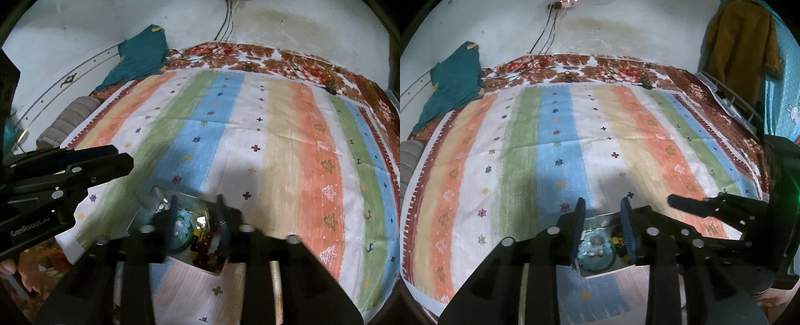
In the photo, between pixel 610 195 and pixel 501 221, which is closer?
pixel 501 221

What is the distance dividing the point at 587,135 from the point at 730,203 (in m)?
0.38

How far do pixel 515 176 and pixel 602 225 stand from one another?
22.0 centimetres

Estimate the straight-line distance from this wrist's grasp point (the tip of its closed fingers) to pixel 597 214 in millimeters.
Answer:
178

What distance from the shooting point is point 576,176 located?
0.34 meters

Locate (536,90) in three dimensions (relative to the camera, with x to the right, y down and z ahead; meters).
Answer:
(-0.287, -0.323, 0.570)

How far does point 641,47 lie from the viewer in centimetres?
82.0

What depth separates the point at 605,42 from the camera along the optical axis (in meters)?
0.76

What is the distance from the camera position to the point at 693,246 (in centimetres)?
6.1

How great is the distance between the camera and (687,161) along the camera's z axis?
0.44 meters

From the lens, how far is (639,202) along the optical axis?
32.5 cm

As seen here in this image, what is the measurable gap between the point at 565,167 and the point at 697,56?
55.15 inches

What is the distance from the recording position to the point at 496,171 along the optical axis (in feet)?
1.01

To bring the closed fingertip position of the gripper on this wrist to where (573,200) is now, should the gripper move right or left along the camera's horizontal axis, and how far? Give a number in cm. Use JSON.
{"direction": "left", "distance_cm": 6.1}

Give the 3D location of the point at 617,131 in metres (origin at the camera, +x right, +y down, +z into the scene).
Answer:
(0.045, -0.104, 0.463)

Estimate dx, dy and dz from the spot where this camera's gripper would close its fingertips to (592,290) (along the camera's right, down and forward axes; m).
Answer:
(-0.017, 0.173, 0.061)

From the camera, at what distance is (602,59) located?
0.79 meters

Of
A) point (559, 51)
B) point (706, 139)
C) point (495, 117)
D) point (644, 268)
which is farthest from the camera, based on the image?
point (559, 51)

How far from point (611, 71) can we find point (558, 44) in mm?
388

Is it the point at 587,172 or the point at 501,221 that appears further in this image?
the point at 587,172

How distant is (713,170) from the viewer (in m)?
0.43

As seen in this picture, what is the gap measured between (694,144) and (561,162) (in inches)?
18.79

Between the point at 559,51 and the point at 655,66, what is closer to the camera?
the point at 559,51

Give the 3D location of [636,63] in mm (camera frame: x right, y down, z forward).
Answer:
(230, -702, 876)

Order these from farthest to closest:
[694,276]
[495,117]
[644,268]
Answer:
[495,117] → [644,268] → [694,276]

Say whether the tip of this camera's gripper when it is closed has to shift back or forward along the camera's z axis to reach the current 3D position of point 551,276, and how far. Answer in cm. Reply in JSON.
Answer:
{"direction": "back", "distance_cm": 8.4}

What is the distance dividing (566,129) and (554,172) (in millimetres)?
156
